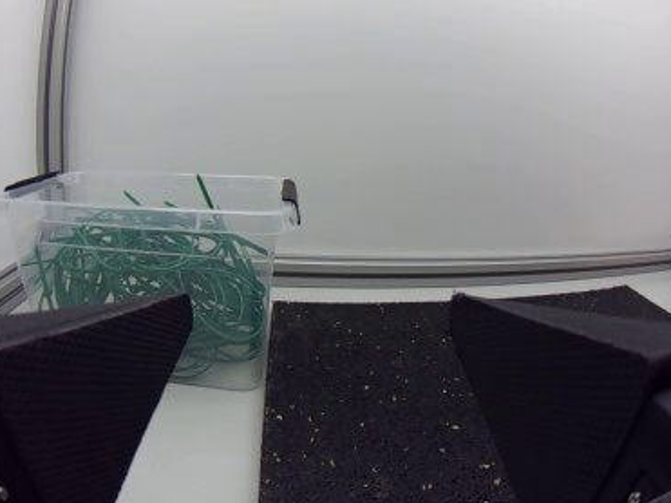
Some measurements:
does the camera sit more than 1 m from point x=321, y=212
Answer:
No.
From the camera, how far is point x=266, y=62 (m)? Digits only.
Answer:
0.548
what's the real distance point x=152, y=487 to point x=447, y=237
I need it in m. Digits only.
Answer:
0.568
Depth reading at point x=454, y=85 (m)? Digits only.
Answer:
0.588
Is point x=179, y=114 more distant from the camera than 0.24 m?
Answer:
Yes.
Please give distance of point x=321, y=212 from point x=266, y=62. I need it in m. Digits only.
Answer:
0.243
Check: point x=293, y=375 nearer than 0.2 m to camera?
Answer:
No.
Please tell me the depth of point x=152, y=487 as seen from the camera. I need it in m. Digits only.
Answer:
0.235
